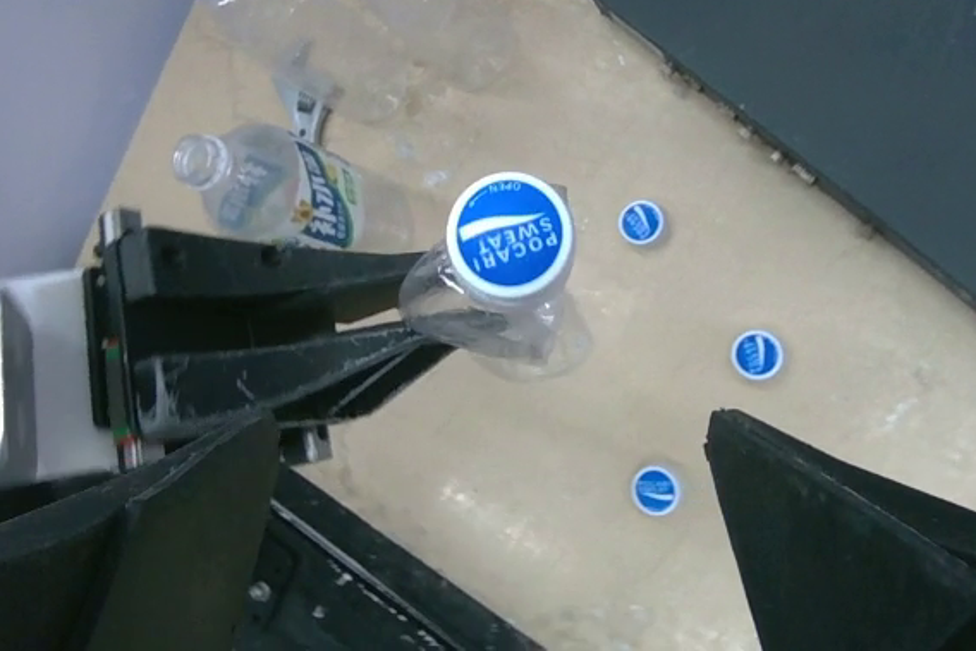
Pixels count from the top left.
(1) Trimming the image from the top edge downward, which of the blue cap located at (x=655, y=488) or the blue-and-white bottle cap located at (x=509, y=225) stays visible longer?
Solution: the blue cap
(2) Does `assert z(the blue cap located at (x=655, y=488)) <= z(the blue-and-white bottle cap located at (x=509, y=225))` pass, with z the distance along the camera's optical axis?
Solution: no
